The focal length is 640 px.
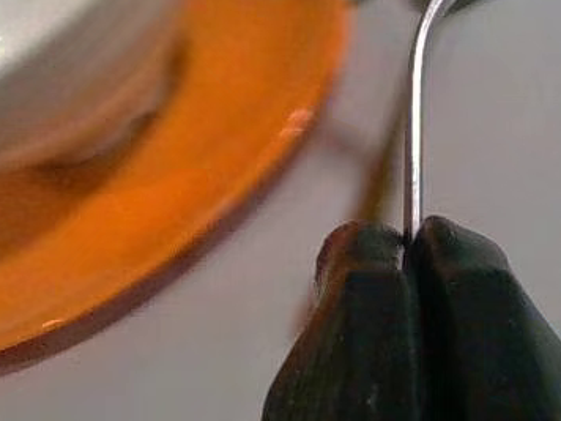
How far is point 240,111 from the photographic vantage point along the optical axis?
0.703 feet

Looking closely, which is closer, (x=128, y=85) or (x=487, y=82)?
(x=487, y=82)

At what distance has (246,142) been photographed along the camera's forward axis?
198 mm

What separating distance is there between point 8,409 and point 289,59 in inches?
5.21

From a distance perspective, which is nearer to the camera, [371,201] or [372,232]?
[372,232]

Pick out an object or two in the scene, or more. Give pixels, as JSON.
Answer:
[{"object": "silver fork", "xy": [416, 100]}]

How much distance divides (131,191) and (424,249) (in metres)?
0.149

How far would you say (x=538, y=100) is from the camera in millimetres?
163

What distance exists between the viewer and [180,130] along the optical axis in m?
0.228

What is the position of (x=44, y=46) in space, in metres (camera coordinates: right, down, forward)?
(-0.063, -0.044, 0.181)

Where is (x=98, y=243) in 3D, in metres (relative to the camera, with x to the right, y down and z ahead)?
(-0.057, 0.010, 0.212)

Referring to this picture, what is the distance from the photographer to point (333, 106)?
0.202 meters

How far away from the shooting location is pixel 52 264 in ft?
0.709

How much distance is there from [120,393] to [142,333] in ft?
0.056

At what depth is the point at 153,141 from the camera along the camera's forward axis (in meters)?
0.233

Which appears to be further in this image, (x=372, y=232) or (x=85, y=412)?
(x=85, y=412)

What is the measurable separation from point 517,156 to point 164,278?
10.4cm

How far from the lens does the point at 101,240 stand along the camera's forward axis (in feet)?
0.696
